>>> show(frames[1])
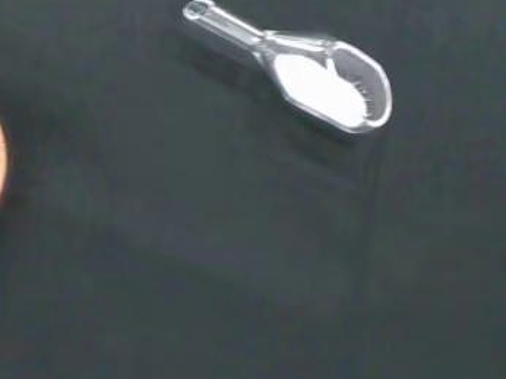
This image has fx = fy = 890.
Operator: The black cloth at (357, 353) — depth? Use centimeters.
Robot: 39.1cm.
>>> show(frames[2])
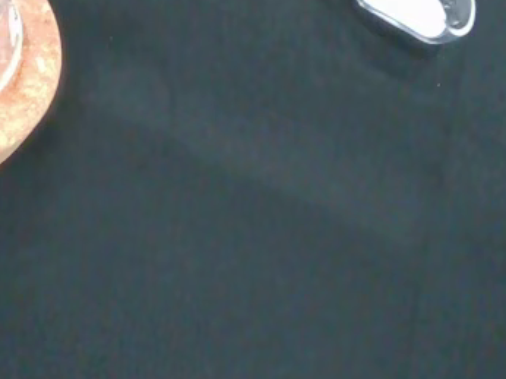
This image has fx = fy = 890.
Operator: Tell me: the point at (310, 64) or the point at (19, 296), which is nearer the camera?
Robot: The point at (19, 296).
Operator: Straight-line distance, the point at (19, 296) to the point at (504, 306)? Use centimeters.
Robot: 19.9cm.
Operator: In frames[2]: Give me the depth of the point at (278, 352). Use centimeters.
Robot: 32.1cm.
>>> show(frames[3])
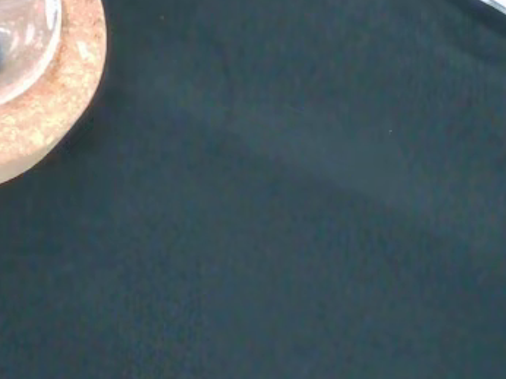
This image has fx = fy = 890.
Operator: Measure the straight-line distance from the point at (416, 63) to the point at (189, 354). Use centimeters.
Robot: 13.3cm.
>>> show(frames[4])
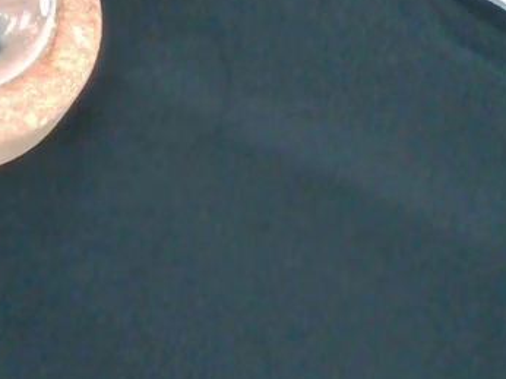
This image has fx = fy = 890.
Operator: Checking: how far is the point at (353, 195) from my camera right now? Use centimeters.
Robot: 29.8cm.
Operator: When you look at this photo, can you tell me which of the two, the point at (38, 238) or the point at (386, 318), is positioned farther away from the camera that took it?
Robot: The point at (386, 318).
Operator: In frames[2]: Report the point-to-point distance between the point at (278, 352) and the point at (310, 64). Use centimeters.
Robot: 11.5cm.
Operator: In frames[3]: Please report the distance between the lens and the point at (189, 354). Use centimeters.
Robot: 26.0cm.
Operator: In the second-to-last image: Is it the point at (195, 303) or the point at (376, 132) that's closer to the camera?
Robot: The point at (195, 303).
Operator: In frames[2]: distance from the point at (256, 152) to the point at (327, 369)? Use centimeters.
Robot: 8.4cm.
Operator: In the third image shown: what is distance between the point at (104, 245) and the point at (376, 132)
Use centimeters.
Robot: 10.4cm.
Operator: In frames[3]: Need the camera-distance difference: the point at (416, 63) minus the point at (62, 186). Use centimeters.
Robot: 6.4cm.
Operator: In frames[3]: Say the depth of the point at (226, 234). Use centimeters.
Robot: 27.3cm.
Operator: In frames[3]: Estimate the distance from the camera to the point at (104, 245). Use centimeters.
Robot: 25.6cm.
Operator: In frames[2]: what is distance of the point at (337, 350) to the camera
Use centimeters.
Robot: 33.2cm.
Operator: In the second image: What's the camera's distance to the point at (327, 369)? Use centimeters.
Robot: 32.8cm.
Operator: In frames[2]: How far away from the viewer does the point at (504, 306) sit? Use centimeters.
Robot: 37.4cm.
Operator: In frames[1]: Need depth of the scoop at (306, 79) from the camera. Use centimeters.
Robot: 41.0cm.
